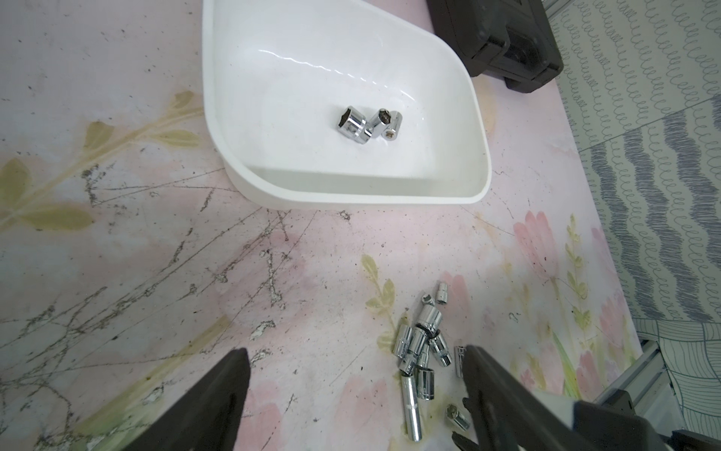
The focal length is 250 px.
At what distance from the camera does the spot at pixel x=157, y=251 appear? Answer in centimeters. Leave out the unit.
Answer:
16.7
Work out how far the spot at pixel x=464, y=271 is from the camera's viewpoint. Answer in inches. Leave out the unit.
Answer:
11.7
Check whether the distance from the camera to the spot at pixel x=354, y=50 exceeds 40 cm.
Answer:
No.
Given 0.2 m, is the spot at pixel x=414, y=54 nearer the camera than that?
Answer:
No.
